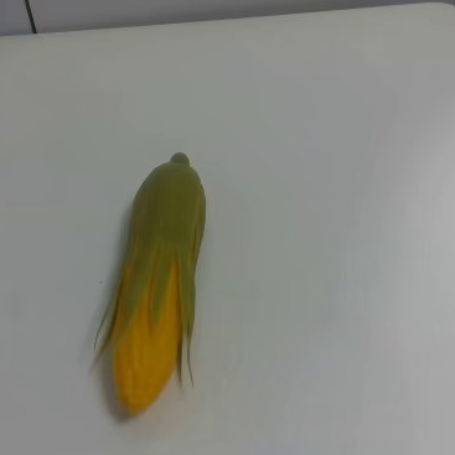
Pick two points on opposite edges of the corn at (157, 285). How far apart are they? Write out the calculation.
True size ≈ 4.8 cm
Edges: (117, 281), (195, 289)
Size in the image = sqrt((195 - 117)^2 + (289 - 281)^2) = 78 px
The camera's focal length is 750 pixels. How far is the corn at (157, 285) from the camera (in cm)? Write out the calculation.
Distance from the camera = focal length * true size / size in the image = 750 * 4.8 / 78 = 46.2 cm
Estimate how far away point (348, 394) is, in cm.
44.3
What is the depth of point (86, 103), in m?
0.622
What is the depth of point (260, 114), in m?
0.609
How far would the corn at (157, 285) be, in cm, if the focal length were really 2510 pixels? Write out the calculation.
Distance from the camera = focal length * true size / size in the image = 2510 * 4.8 / 78 = 154.5 cm
